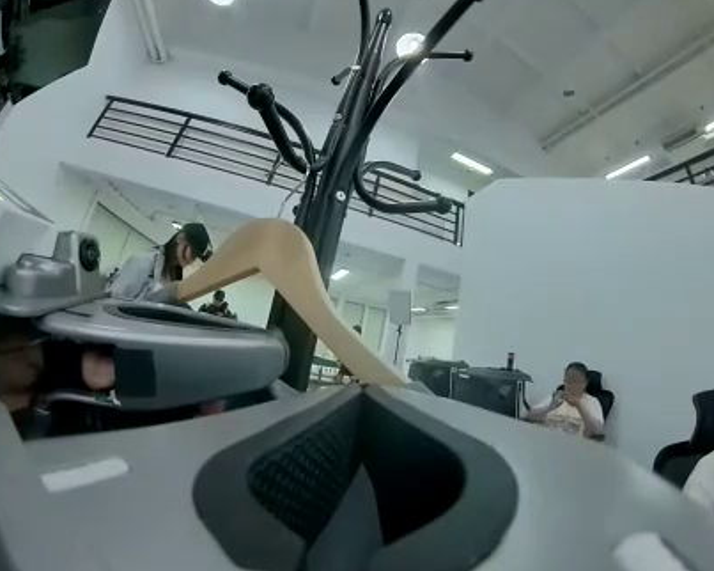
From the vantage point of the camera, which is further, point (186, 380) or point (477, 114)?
point (477, 114)

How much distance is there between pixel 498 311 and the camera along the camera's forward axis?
9.004ft

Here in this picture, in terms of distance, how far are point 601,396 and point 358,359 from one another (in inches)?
92.81

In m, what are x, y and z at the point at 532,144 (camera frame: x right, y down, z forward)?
(3.490, -2.750, 4.222)

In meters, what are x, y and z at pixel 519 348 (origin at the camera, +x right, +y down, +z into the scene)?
(1.580, 0.650, 2.345)

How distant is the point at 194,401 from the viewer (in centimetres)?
9.1

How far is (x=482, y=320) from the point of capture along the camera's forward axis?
9.469 feet

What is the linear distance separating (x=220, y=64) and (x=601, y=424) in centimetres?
672.8

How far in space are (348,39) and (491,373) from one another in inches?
187.40

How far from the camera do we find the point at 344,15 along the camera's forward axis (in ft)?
8.983

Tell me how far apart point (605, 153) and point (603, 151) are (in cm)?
6.2

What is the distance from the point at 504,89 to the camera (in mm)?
3365

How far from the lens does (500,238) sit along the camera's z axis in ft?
10.103

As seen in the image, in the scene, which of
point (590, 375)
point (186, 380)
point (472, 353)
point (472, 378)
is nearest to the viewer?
point (186, 380)

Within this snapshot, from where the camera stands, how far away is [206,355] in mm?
92

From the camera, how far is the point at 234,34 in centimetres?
308.7

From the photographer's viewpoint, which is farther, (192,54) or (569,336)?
(192,54)
